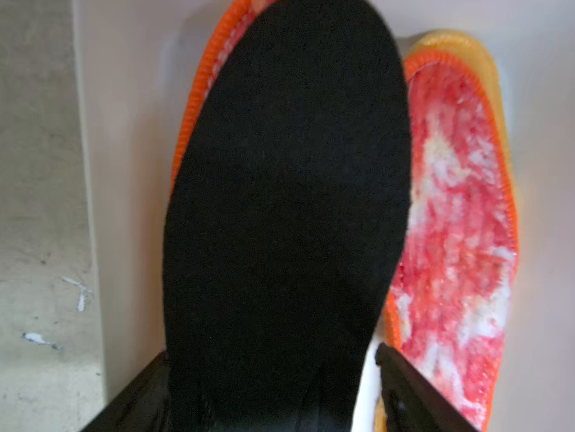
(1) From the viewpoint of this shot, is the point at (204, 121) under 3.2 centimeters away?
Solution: No.
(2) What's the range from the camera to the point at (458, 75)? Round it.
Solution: About 11 centimeters.
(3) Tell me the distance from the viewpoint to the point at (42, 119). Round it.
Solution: About 10 centimeters.
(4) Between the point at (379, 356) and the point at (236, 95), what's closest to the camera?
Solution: The point at (236, 95).
